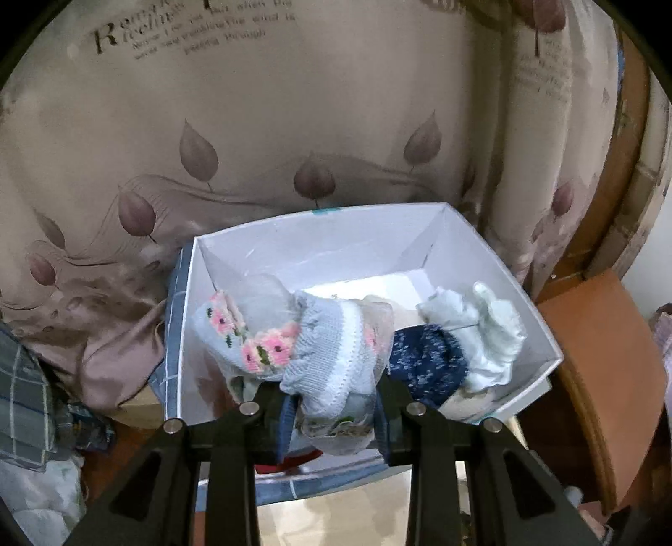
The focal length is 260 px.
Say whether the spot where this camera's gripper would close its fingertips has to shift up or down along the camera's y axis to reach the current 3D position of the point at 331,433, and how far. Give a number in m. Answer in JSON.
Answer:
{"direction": "down", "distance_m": 0.024}

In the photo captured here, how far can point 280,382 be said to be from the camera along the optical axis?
0.301ft

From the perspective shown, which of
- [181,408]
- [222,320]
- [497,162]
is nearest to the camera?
[222,320]

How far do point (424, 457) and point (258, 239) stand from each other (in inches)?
9.88

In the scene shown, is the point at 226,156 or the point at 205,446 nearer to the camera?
the point at 205,446

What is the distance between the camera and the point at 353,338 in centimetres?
9.4

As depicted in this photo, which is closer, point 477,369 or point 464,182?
point 477,369

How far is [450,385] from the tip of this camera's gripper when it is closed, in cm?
9.1

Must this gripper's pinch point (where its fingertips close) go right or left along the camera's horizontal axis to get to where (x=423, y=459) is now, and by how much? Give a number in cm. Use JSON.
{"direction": "right", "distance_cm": 2.4}

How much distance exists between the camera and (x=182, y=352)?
154 millimetres

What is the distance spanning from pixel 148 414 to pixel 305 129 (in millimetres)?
660

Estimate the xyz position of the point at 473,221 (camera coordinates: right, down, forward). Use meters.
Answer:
(0.292, -0.139, 0.461)

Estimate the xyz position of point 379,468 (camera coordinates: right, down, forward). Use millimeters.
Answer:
(44, 167, 196)

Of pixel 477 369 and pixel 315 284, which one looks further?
pixel 315 284

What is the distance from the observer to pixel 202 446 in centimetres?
6.3

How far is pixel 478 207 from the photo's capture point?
43.2 centimetres

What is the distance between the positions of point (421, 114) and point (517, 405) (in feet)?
1.225

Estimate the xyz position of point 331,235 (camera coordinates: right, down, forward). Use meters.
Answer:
(-0.001, -0.061, 0.285)

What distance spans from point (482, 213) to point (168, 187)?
1.779 ft

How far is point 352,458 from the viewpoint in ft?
0.671

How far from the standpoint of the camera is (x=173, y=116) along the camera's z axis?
202 millimetres

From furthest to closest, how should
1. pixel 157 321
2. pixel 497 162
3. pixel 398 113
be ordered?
pixel 157 321
pixel 497 162
pixel 398 113

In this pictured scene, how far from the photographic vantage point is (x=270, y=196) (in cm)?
35.1

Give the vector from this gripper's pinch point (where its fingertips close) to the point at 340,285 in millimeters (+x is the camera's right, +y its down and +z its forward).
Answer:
(12, -40, 212)

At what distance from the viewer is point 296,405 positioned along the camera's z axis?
93mm

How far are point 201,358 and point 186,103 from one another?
0.266 m

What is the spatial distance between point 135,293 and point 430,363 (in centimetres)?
51.7
